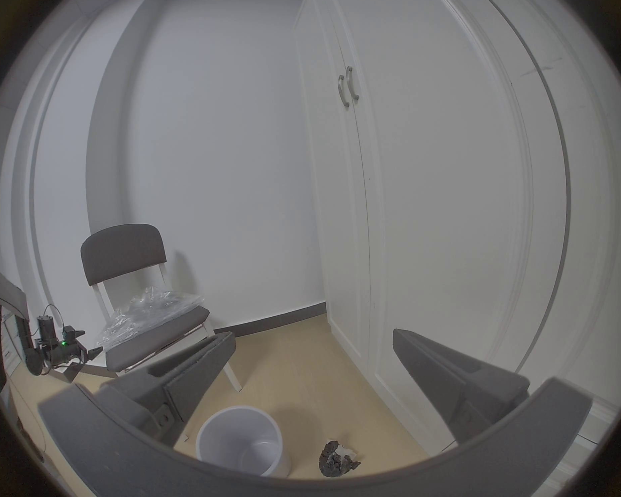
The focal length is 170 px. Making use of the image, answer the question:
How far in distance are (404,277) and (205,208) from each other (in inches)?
36.87

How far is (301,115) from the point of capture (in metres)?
0.871

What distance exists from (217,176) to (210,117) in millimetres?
350

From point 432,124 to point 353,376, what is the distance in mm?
898

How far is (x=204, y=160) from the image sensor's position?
2.514ft

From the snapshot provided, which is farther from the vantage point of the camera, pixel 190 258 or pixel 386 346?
pixel 190 258

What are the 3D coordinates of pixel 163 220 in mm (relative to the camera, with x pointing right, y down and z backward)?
(-796, -148, -751)

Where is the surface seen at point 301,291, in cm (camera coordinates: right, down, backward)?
(-6.0, 27.2, -108.6)

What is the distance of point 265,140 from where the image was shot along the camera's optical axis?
0.846m

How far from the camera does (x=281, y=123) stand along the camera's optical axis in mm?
849

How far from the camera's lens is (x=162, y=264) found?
67.5cm

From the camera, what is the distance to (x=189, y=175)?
75.6 centimetres

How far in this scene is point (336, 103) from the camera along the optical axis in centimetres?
43.4

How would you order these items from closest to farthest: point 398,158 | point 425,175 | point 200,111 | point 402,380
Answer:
point 425,175 → point 398,158 → point 402,380 → point 200,111

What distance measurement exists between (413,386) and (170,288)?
1.037 metres

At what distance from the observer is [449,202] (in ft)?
0.726

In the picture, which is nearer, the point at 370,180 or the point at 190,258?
the point at 370,180

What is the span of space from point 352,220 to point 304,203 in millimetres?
528

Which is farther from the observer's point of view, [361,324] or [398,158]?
[361,324]

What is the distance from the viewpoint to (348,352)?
2.510 ft

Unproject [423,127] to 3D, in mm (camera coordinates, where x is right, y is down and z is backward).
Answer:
(193, -206, -224)

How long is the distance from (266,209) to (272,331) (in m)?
0.761

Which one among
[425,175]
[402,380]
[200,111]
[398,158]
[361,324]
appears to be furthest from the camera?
[200,111]
